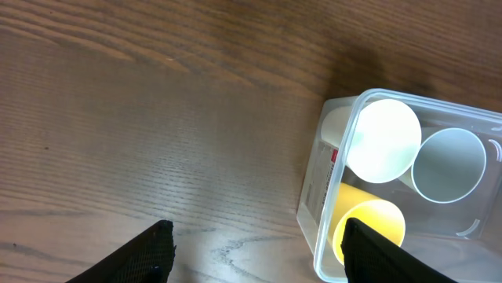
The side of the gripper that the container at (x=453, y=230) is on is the right.
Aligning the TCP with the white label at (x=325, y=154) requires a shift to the right.
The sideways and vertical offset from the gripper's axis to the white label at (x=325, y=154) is 3.4 inches right and 2.8 inches down.
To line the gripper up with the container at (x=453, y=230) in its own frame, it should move 11.7 inches right and 8.3 inches down.
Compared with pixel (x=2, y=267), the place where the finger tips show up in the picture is higher.
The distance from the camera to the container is 14.7 inches.
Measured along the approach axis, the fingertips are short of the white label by 7.5 inches.
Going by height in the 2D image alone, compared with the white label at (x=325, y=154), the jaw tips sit lower.
